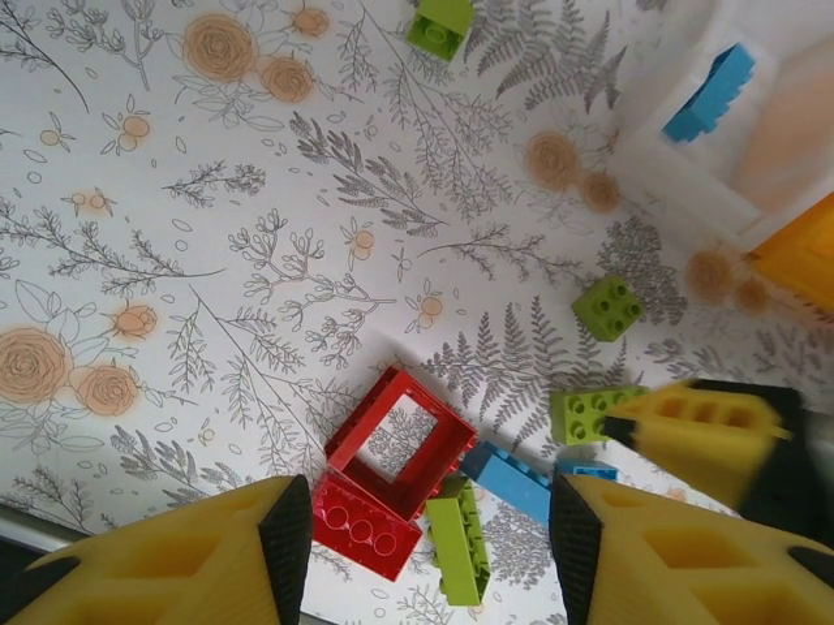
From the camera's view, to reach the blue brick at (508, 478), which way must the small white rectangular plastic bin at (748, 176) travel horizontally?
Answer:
Left.
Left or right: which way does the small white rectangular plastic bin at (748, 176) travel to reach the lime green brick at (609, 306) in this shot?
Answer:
Left.
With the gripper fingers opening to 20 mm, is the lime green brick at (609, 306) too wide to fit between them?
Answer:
Yes.
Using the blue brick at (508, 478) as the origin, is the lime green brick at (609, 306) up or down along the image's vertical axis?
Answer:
Up.
